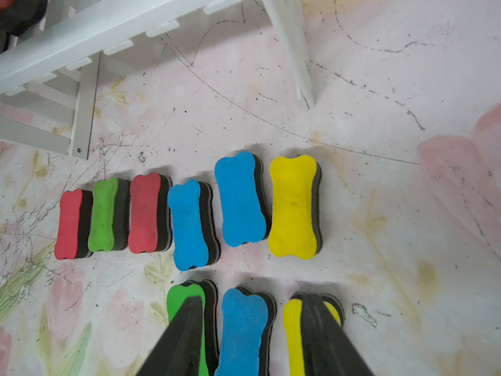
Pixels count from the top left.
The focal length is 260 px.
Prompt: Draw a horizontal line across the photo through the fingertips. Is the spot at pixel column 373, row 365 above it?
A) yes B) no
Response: B

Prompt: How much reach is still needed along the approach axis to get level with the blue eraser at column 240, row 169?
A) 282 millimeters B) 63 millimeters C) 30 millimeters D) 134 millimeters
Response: D

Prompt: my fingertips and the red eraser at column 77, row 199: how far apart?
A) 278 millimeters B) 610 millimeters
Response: A

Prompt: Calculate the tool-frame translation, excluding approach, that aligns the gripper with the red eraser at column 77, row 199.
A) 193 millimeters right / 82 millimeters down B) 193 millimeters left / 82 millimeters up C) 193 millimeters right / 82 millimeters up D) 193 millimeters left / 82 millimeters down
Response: D

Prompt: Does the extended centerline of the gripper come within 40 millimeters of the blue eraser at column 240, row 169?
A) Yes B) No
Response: A

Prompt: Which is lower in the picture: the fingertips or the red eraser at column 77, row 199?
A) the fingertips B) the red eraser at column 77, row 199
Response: A

